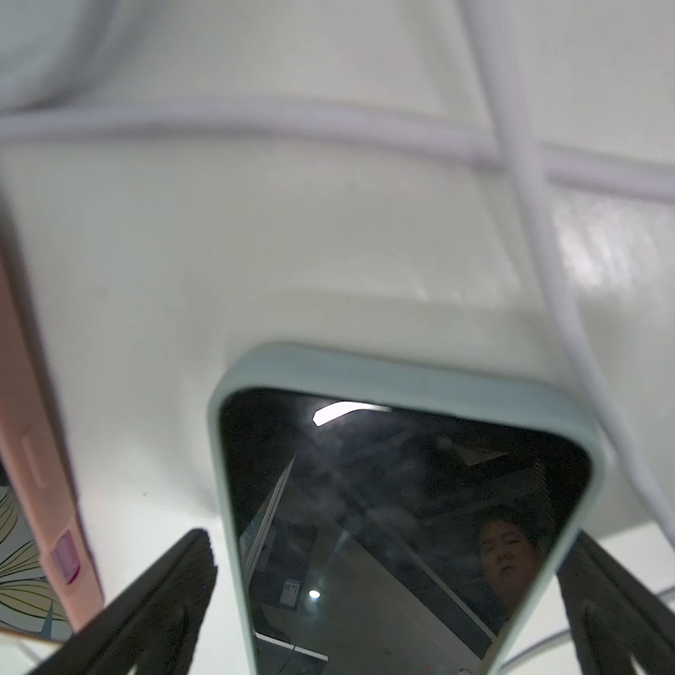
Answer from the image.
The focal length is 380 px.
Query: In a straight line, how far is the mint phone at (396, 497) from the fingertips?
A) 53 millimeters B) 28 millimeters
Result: B)
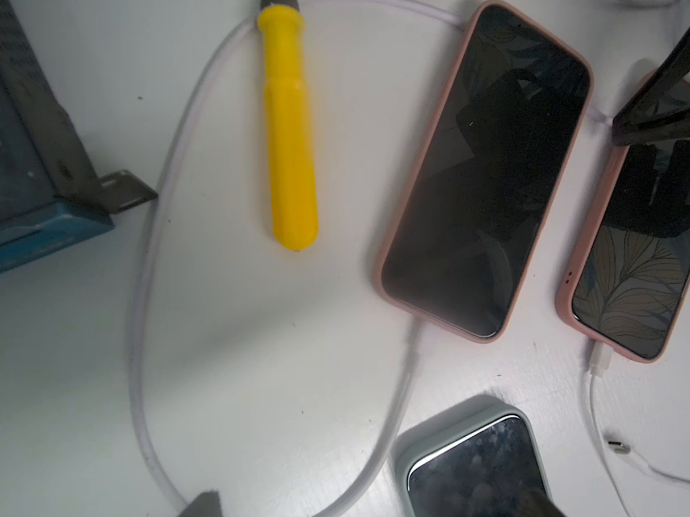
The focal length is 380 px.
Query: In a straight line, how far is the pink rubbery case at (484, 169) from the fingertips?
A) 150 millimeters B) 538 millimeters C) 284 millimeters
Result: A)
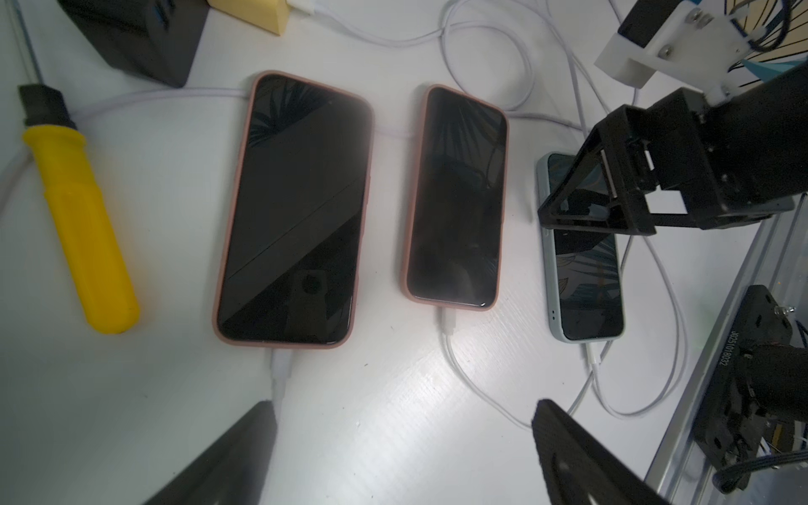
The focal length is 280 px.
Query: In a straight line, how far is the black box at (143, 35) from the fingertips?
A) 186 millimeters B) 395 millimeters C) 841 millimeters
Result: A)
